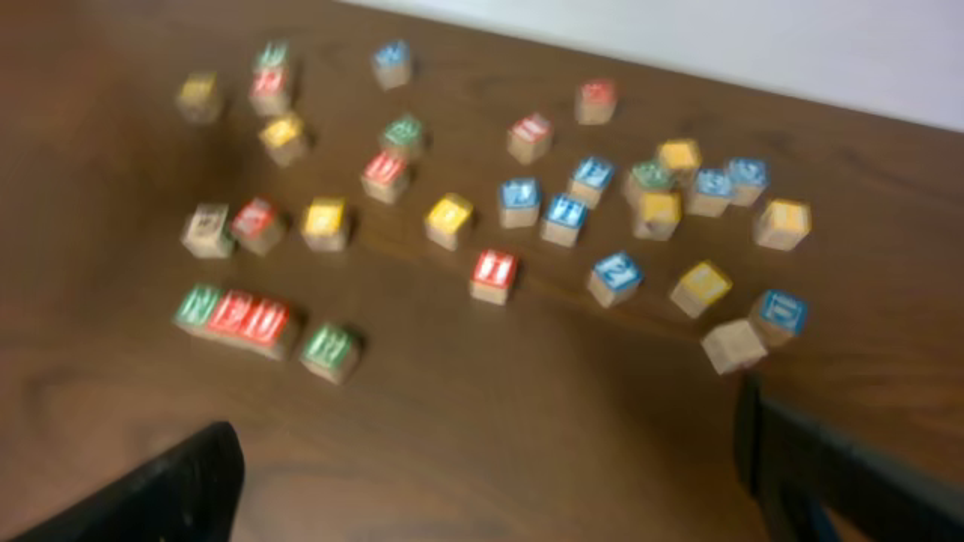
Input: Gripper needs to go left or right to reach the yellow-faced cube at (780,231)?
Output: right
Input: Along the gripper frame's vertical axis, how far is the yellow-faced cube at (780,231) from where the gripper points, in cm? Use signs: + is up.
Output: -8.0
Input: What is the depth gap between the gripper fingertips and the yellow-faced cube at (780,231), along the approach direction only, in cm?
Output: 34.1
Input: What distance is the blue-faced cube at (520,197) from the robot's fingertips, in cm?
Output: 37.4
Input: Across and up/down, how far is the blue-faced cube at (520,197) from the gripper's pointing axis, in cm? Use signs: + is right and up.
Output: [3.8, -5.8]
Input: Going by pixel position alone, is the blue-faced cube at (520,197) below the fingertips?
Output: no
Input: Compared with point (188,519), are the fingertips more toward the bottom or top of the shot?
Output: top
